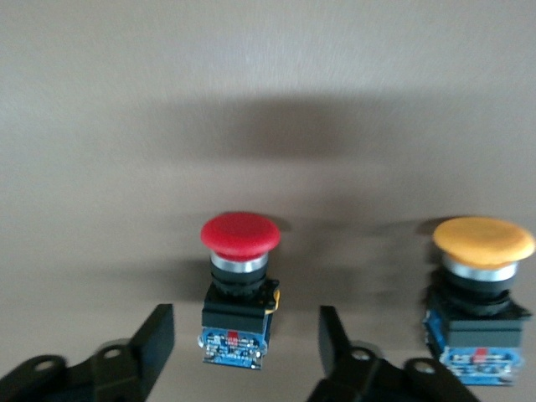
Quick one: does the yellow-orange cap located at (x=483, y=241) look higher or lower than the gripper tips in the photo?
Higher.
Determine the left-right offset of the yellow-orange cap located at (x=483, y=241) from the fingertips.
Right 10.9cm.
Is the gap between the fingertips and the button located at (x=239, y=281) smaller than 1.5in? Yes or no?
Yes.
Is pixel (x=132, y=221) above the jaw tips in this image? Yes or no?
Yes.
